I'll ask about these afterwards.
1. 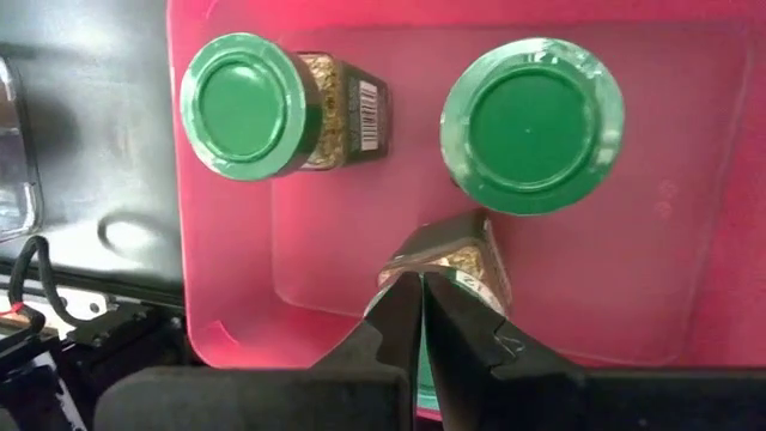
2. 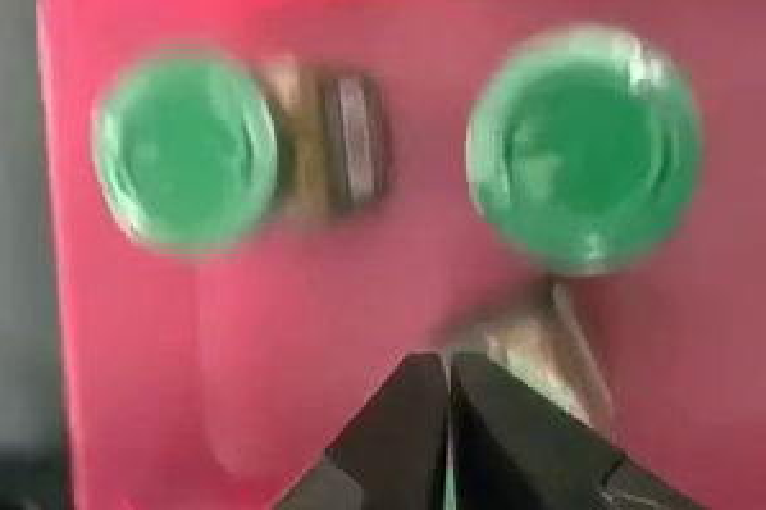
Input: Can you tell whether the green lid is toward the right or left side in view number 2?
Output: Right
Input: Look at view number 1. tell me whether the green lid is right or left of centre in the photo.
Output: Right
